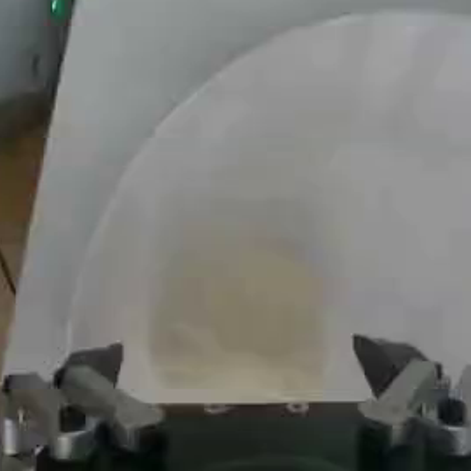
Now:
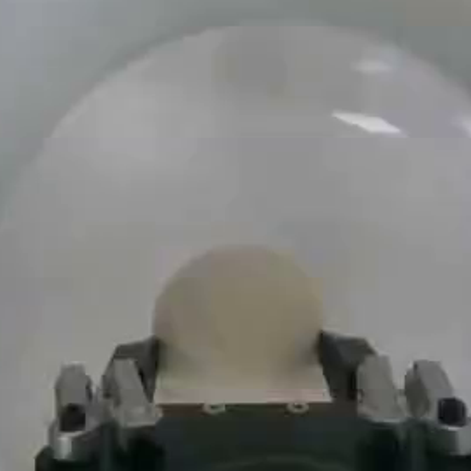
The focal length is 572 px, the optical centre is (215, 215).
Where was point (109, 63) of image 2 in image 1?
[218, 47]
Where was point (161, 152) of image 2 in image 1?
[273, 148]
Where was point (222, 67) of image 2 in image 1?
[347, 56]
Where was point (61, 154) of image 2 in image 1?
[169, 144]
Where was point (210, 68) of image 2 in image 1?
[334, 58]
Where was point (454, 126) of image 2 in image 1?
out of view
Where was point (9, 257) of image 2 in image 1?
[106, 254]
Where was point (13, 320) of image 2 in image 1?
[105, 323]
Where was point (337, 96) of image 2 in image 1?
[469, 96]
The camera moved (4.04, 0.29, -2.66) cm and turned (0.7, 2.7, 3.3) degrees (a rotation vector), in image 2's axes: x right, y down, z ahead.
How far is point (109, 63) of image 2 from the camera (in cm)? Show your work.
In image 1: (218, 47)
Lens distortion: small
With the camera's turn undone = (218, 47) rotated by (-0.7, -2.7, -3.3) degrees = (182, 55)
Parallax in x = 182 - 109 = 73 px
Pixels from centre = 182 - 215 = -33 px
Depth = (focal length * move right - pixels from centre * move ahead) / parallax = (572 * 4.04 - (-33) * (-2.66)) / 73 = (2310.88 - 87.78) / 73 = 2223.1 / 73 = 30.5 cm
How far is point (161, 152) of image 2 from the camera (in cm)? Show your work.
In image 1: (273, 148)
Lens distortion: small
With the camera's turn undone = (273, 148) rotated by (-0.7, -2.7, -3.3) degrees = (242, 153)
Parallax in x = 242 - 161 = 81 px
Pixels from centre = 242 - 215 = 27 px
Depth = (focal length * move right - pixels from centre * move ahead) / parallax = (572 * 4.04 - 27 * (-2.66)) / 81 = (2310.88 - (-71.82)) / 81 = 2382.7 / 81 = 29.4 cm
